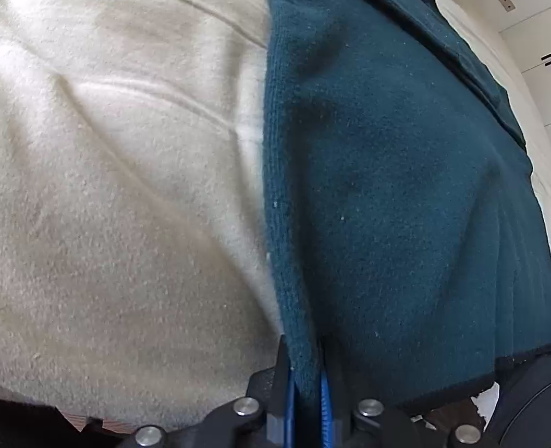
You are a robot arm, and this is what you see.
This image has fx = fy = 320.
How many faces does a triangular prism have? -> A triangular prism has five faces.
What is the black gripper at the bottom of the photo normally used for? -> It is normally used for grasping and holding things.
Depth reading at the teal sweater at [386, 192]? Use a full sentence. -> The depth of the teal sweater at [386, 192] is 13.9 cm.
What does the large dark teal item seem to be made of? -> It seems to be made of soft fabric.
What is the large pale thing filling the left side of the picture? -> It is a piece of cream-coloured cloth with soft wrinkles.
